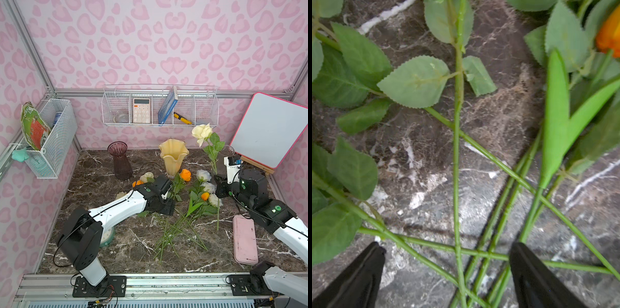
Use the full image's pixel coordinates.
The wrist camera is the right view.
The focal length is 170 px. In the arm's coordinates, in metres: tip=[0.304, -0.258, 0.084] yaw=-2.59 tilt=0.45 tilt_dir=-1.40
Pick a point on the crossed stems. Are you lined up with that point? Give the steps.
Crossed stems: pixel (456, 159)
Going straight down, the gripper lands at: (433, 204)
Error right in the image ≈ 0.019 m
Error up in the image ≈ 0.042 m
Image right, in the arm's axes = (cos(yaw), sin(yaw)) = (cos(-2.59), sin(-2.59)) = (-0.852, -0.524)
Image up, in the arm's axes = (-sin(yaw), cos(yaw)) = (0.524, -0.852)
Move = error right × image right + error up × image up = 0.019 × (-0.852, -0.524) + 0.042 × (0.524, -0.852) = (0.006, -0.046) m
New position = tip + move = (0.304, -0.258) + (0.006, -0.046) = (0.310, -0.304) m
Length of the move = √(0.006² + (-0.046)²) = 0.046 m
Lined up (within 0.02 m)? 0.046 ≥ 0.02, so no
